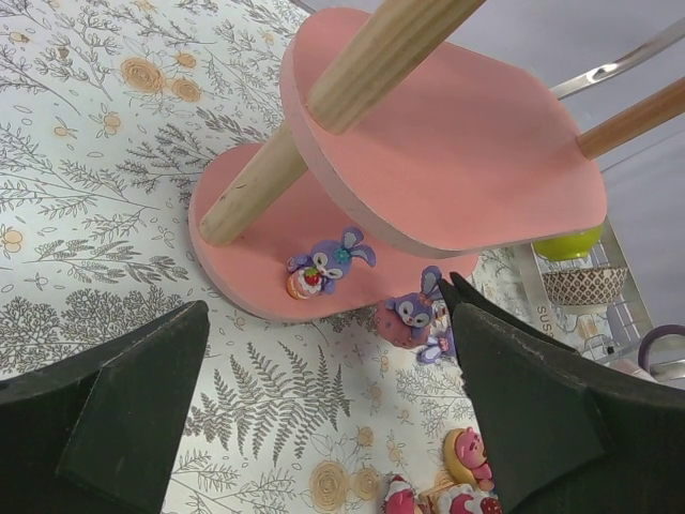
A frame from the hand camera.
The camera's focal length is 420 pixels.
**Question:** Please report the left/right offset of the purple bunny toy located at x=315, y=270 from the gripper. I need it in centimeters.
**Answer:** The sideways correction needed to align the end effector with the purple bunny toy located at x=315, y=270 is 1.5 cm to the left.

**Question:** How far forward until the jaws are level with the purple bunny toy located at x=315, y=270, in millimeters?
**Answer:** In the gripper's forward direction, the gap from the tips to the purple bunny toy located at x=315, y=270 measures 138 mm.

